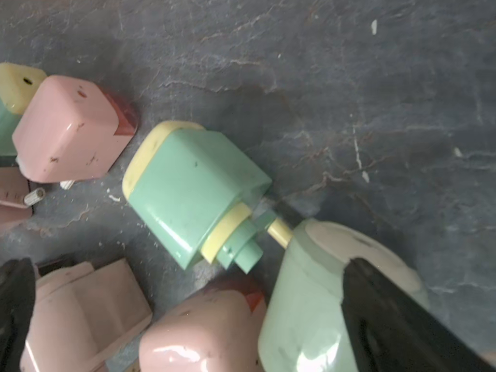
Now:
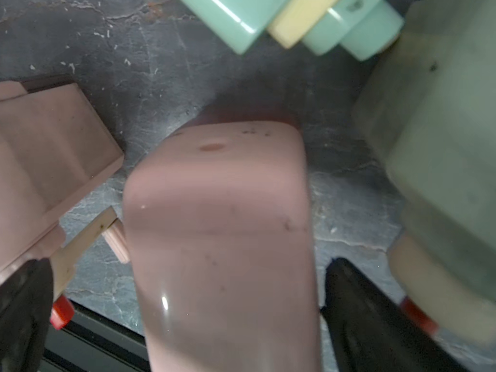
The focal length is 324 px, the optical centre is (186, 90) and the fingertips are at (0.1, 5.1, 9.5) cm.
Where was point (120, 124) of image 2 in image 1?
[151, 289]
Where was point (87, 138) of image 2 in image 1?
[127, 301]
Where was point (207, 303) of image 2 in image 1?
out of view
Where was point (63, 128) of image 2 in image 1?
[113, 293]
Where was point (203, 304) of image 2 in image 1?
out of view
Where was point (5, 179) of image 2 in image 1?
[78, 330]
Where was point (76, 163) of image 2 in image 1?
[118, 319]
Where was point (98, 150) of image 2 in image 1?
[134, 309]
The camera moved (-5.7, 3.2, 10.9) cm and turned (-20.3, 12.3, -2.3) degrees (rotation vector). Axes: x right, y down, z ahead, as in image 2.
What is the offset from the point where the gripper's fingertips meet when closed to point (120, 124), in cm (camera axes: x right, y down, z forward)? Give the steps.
Match in image 1: (151, 289)
Lens distortion: small
Corrected for the turn = (151, 289) rotated by (20.3, -12.3, 2.3) degrees = (82, 157)
Shift in x = 82 − 120 = -38 px
Pixels from centre = 82 − 186 = -104 px
Depth = (focal length × move right − pixels from centre × move ahead) / shift = (324 × (-5.7) − (-104) × 10.9) / (-38) = (-1846.8 − (-1133.6)) / (-38) = -713.2 / (-38) = 18.8 cm
Right of the camera = (x − centre x) × depth / focal length = (120 − 186) × 18.8 / 324 = -3.8 cm
Down from the camera = (y − centre y) × depth / focal length = (124 − 90) × 18.8 / 324 = 2.0 cm
Offset = (right, down, depth) − fingertips = (-3.8, 2.0, 18.8) − (0.1, 5.1, 9.5) = (-3.9, -3.1, 9.3) cm
Is that point where the fingertips would close? no
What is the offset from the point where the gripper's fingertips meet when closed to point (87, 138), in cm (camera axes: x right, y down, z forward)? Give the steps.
Match in image 1: (127, 301)
Lens distortion: small, but non-square pixels can throw off triangulation
Depth by eye ≈ 15.8 cm
Right of the camera = (x − centre x) × depth / focal length = (87 − 186) × 15.8 / 324 = -4.8 cm
Down from the camera = (y − centre y) × depth / focal length = (138 − 90) × 15.8 / 324 = 2.3 cm
Offset = (right, down, depth) − fingertips = (-4.8, 2.3, 15.8) − (0.1, 5.1, 9.5) = (-4.9, -2.8, 6.3) cm
Is that point where the fingertips would close? no
